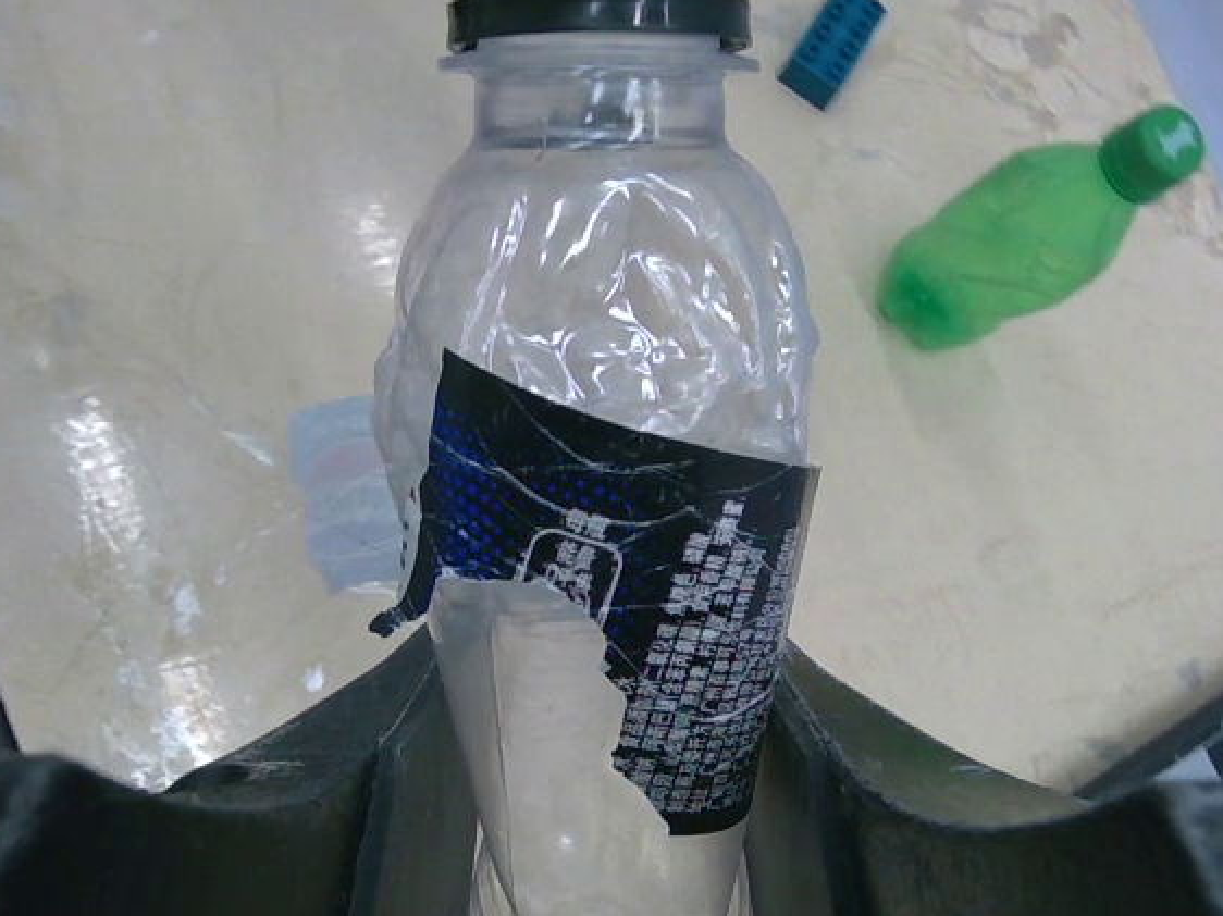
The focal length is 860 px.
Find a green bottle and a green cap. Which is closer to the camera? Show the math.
Green bottle: pixel (1039, 227), depth ≈ 34.6 cm
Green cap: pixel (1150, 153), depth ≈ 30.4 cm
Depths: 30.4 < 34.6
Answer: green cap
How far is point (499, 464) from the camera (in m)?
0.074
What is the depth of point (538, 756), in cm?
8.6
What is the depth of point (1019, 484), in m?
0.453
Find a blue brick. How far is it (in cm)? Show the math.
Position in the image: (834, 42)
Opposite edges: (811, 29), (857, 59)
Size in pixels = √((857 - 811)² + (59 - 29)²) = 55 px
True size ≈ 2.8 cm
Distance = focal length · true size / size in pixels = 860 · 2.8 / 55 = 43.8 cm
